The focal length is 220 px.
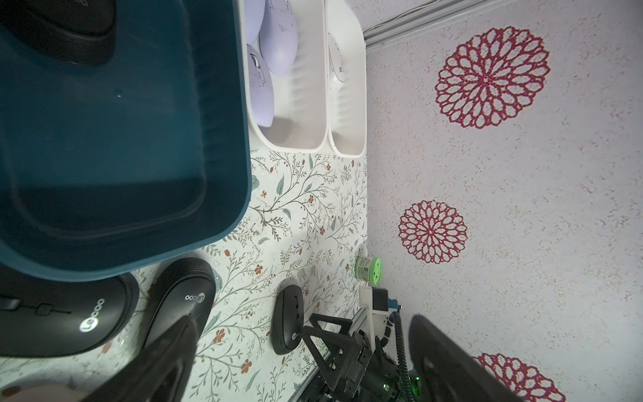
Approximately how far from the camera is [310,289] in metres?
0.444

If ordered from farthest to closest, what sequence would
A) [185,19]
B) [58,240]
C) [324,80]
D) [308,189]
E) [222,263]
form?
[308,189], [324,80], [222,263], [185,19], [58,240]

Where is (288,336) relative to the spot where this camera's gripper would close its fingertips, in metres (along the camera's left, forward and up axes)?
(0.028, 0.272, -0.159)

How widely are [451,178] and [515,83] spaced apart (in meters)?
0.234

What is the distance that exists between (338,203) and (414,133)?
0.331 m

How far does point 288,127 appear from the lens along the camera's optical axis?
0.355 m

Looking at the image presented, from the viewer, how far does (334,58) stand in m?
0.431

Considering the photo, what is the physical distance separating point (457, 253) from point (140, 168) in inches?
28.73

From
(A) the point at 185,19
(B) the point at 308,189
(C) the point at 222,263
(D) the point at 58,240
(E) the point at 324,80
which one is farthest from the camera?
(B) the point at 308,189

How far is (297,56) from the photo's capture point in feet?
1.130

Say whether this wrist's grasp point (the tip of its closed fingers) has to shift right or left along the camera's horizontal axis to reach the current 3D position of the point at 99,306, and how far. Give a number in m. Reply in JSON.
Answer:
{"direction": "left", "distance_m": 0.150}

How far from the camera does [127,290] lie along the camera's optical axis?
18.0 centimetres

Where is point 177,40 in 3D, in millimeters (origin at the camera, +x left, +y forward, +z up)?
(126, 221, 147)

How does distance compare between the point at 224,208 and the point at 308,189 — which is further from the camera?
the point at 308,189

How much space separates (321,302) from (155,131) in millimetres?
413

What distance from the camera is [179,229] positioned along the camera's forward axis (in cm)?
21.2

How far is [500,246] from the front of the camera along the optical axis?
22.35 inches

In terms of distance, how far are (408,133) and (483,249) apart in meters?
0.353

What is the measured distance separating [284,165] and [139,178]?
0.675 feet

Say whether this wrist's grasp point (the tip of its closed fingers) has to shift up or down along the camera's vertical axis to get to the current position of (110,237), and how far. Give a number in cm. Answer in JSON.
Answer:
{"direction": "up", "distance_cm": 2.2}

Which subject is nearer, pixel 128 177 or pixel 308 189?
pixel 128 177

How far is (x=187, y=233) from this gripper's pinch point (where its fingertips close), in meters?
0.152

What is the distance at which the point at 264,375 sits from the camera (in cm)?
34.7

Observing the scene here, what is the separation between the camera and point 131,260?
0.500 feet

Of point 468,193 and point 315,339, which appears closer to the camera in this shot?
point 315,339

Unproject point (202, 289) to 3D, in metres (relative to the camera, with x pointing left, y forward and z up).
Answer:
(0.107, 0.231, -0.087)

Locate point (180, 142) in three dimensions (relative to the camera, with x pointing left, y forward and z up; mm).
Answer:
(127, 227, 54)
